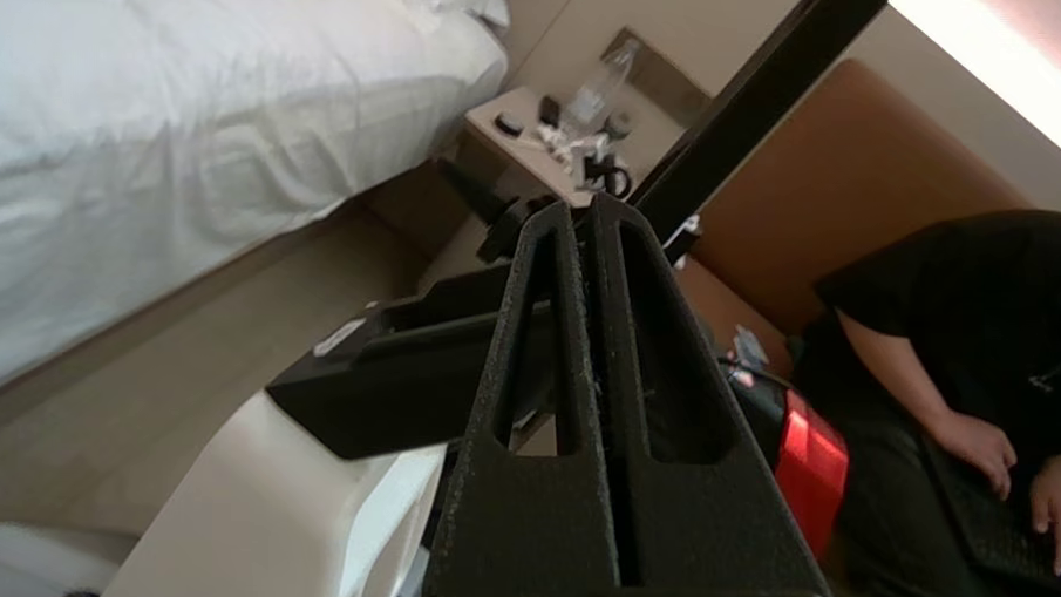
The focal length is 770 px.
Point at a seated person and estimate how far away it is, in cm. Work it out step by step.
Position in the image: (1005, 379)
Opposite edges: (1028, 210), (1028, 574)
Size in the image = 574 - 210 = 364 px
Physical size ≈ 55.2 cm
Depth = focal length · physical size / size in the image = 770 · 55.2 / 364 = 116.8 cm
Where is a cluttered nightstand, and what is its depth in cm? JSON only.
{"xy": [529, 137], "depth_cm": 148.3}
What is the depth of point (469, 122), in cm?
137.7
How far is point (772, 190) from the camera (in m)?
1.595
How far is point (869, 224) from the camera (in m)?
1.547
